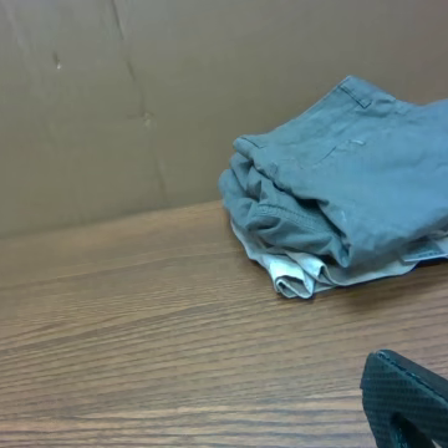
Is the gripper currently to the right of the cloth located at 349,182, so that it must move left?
No.
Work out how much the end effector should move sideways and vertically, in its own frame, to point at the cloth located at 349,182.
16.4 cm to the right, 5.2 cm down.
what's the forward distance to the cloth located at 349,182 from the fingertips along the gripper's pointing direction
29.1 cm.
